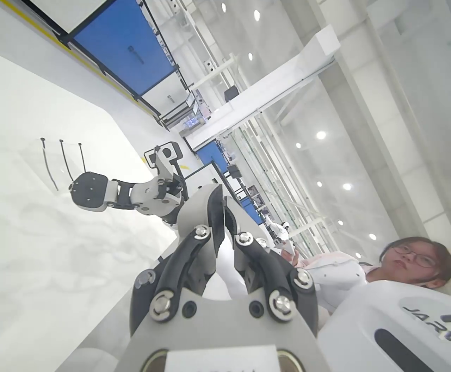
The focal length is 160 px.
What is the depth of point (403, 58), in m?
2.146
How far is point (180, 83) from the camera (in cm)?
219.6
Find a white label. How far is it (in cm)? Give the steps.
Location: (249, 358)
Opposite edges: (166, 358), (277, 358)
Apparent size = 277 − 166 = 111 px
Physical size ≈ 3.3 cm
Distance = focal length × physical size ÷ apparent size = 160 × 3.3 ÷ 111 = 4.8 cm
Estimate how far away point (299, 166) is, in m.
4.310
